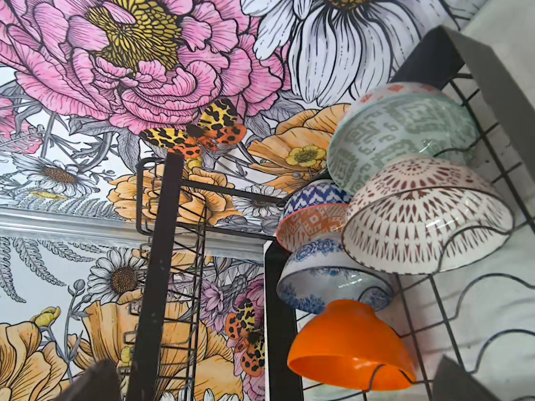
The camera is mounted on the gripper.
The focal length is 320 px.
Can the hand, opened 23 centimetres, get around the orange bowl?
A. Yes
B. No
A
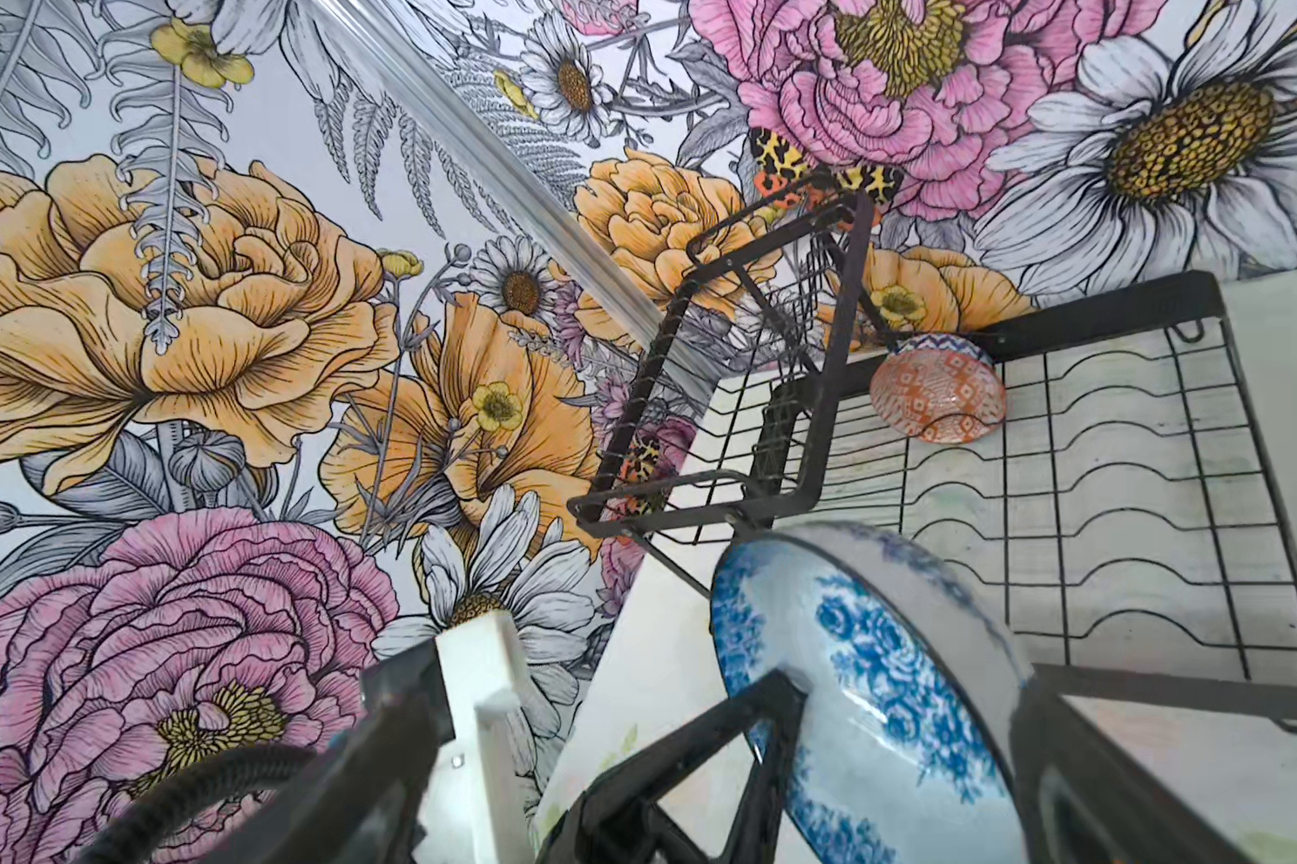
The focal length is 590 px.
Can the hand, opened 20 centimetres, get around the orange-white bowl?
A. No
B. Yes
B
